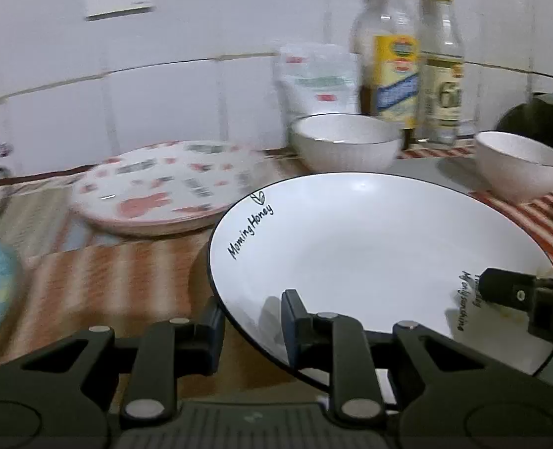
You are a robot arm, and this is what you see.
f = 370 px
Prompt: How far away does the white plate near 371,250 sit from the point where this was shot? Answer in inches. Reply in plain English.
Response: The white plate near 371,250 is at a depth of 9.2 in.

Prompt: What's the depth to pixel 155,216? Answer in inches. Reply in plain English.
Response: From the look of it, pixel 155,216 is 13.0 in from the camera.

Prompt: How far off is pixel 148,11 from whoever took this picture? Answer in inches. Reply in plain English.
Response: In camera coordinates, pixel 148,11 has a depth of 15.2 in.

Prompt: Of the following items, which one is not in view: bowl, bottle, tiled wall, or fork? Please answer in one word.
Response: Fork

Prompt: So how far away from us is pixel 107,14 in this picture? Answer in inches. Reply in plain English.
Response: Along the camera's viewing axis, pixel 107,14 is 14.7 in out.

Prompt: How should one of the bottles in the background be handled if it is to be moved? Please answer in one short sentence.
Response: It should be grasped firmly around its body and kept upright while being moved.

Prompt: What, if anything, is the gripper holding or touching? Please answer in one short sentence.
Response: The gripper is holding a white plate with handwritten-style lettering on it.

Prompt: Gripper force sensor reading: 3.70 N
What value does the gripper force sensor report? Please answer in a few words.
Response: 3.70 N

